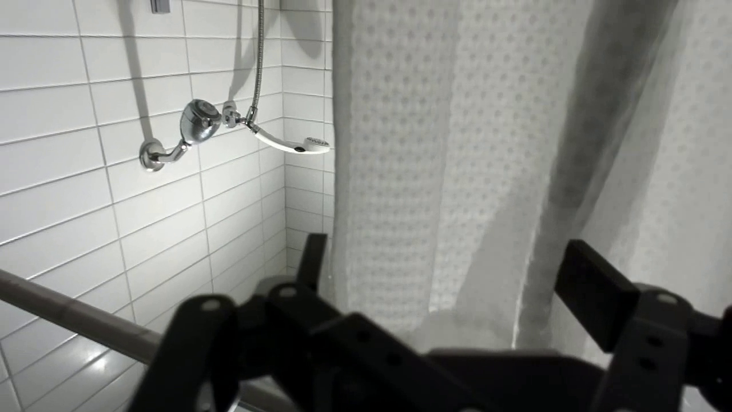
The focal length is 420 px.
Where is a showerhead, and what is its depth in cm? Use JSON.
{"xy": [202, 116], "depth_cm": 76.5}
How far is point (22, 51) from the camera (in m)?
0.62
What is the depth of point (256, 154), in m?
1.19
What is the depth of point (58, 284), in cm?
73.1
